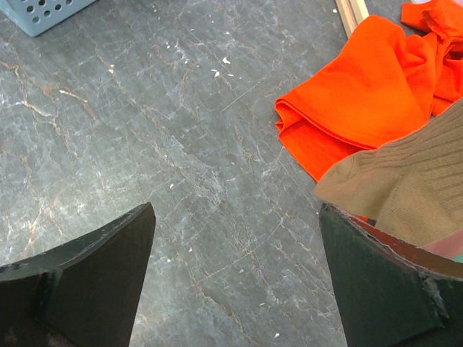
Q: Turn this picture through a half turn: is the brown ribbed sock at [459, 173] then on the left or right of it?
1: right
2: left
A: 2
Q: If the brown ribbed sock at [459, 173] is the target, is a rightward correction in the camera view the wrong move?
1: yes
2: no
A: 2
